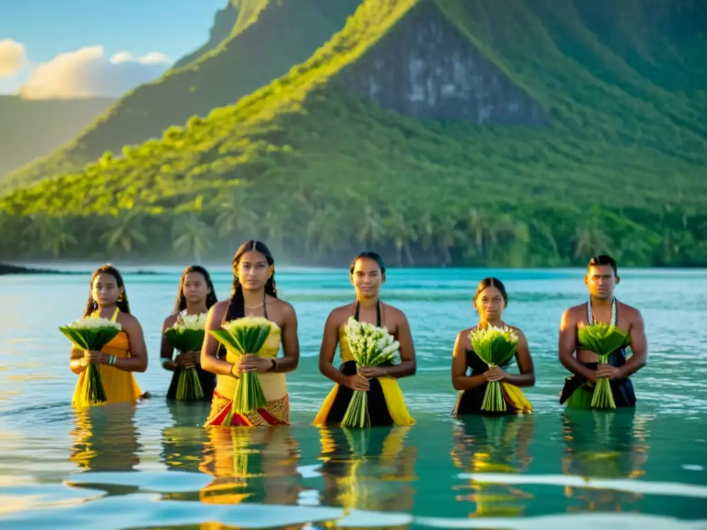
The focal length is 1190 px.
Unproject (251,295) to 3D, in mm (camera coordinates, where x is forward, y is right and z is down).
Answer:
(9953, -853, 257)

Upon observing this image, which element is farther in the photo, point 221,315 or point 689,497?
point 221,315

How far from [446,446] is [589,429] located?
1694 mm

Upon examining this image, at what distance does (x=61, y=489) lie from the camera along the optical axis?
27.8 ft

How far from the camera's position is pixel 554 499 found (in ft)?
26.2

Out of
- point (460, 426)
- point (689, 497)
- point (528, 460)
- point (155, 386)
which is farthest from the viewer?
point (155, 386)

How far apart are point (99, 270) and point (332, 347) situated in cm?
335

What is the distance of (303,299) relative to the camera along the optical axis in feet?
171

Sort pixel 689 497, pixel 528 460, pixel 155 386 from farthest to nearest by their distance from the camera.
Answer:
pixel 155 386
pixel 528 460
pixel 689 497

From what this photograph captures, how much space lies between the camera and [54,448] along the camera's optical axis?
10.6 meters

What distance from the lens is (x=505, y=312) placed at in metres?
38.7

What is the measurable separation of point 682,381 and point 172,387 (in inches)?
301

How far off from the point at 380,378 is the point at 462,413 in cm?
190

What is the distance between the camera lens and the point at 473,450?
10172mm

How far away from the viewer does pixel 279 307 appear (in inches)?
389

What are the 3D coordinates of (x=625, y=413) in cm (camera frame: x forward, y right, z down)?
(1241, 285, 155)

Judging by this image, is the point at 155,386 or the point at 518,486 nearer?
the point at 518,486

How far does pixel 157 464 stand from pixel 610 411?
5059 millimetres

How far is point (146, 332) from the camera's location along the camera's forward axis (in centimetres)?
2909

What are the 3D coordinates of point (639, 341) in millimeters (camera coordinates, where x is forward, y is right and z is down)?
(11914, 2870, 765)

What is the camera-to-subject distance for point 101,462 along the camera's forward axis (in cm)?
972

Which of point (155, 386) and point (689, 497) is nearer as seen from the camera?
point (689, 497)

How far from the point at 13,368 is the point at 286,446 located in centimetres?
1109
